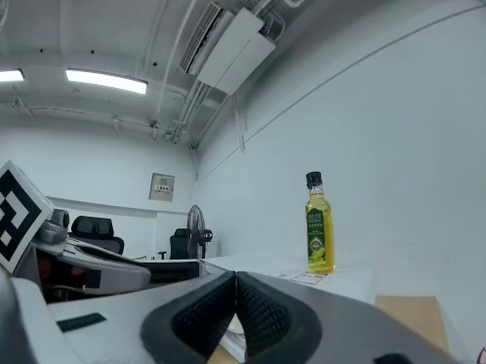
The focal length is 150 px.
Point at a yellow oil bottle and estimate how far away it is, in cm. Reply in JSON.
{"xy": [318, 225], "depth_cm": 26.2}
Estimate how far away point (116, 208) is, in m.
2.237
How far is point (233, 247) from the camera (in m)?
1.593
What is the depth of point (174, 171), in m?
2.880
